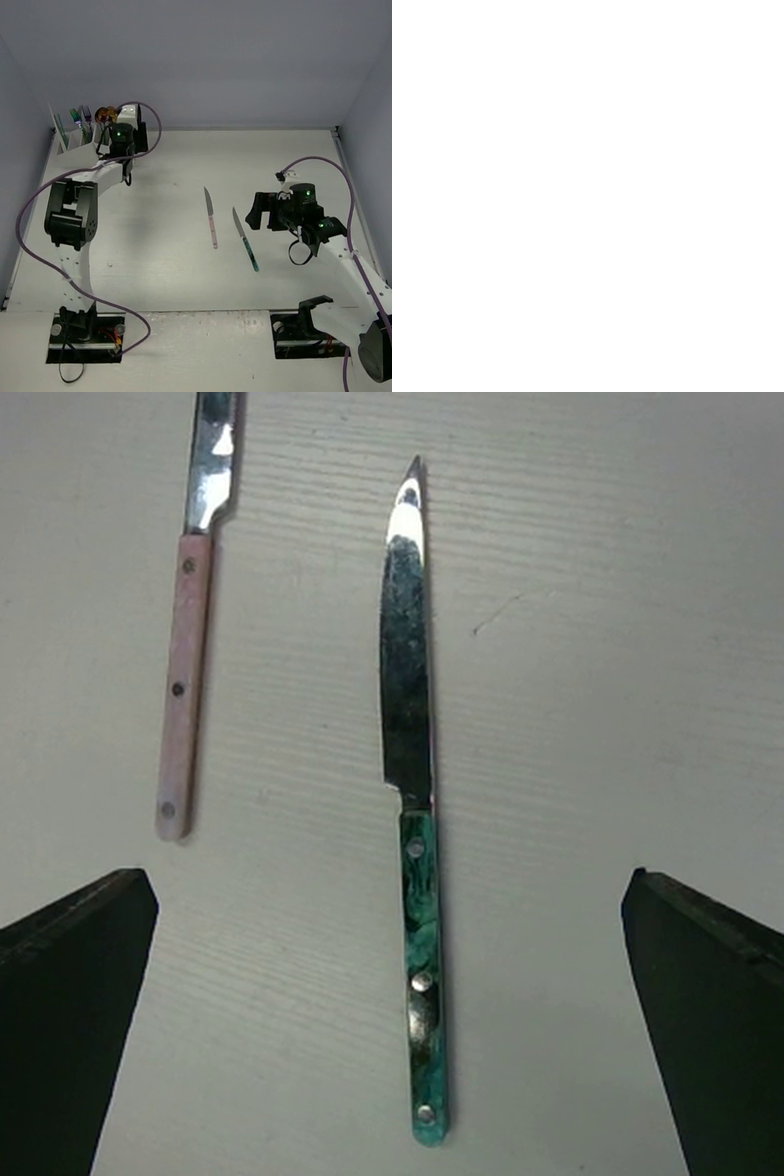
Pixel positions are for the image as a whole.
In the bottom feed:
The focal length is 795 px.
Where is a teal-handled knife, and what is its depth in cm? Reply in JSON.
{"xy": [414, 881], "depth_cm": 26.8}
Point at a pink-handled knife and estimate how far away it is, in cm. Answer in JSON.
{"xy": [192, 640], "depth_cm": 29.5}
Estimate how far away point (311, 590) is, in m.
0.284
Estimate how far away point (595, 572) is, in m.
0.252
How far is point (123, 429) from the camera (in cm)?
30.8
